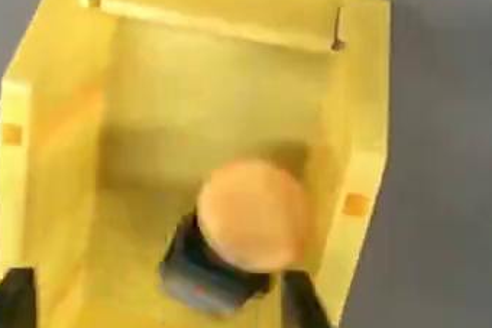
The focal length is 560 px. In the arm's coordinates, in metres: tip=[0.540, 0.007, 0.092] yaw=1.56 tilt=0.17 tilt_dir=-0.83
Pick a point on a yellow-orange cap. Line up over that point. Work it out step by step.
Yellow-orange cap: pixel (245, 223)
Where the gripper would land: (199, 178)
Gap right in the image ≈ 0.021 m
Gap up in the image ≈ -0.001 m
Image right, in the arm's axes = (cos(yaw), sin(yaw)) = (cos(1.56), sin(1.56)) = (0.011, 1.000)
Image up, in the arm's axes = (-sin(yaw), cos(yaw)) = (-1.000, 0.011)
Move = gap right × image right + gap up × image up = 0.021 × (0.011, 1.000) + (-0.001) × (-1.000, 0.011) = (0.001, 0.021) m
Goal = tip + move = (0.540, 0.007) + (0.001, 0.021) = (0.541, 0.028) m
Distance to move = √(0.001² + 0.021²) = 0.021 m
Lined up already (within 0.02 m)? 0.021 ≥ 0.02, so no
